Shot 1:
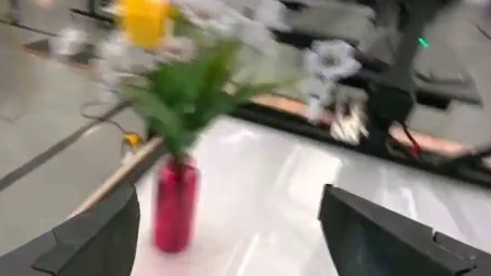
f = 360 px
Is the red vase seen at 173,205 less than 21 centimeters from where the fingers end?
no
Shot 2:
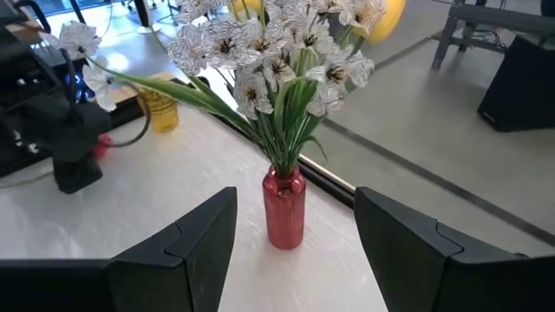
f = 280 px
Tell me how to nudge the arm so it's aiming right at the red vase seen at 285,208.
left 0.1 centimeters; down 12.7 centimeters
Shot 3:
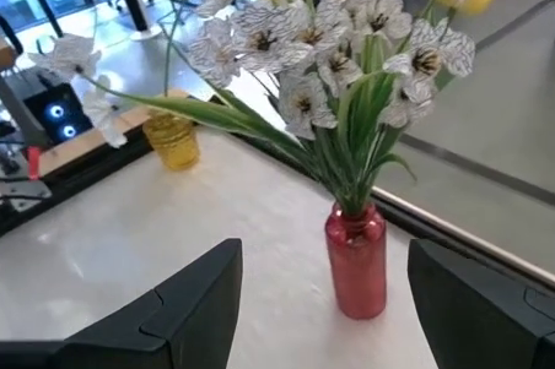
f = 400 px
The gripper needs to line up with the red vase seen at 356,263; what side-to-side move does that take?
right 3.9 centimeters
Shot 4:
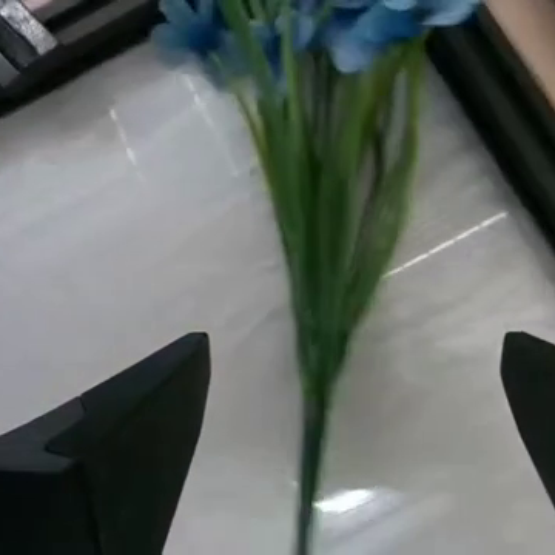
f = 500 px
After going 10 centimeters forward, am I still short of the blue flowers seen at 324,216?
no
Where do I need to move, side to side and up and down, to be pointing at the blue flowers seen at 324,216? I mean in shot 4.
left 1.0 centimeters; up 1.4 centimeters
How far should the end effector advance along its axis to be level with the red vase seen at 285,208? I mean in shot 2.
~19.9 centimeters
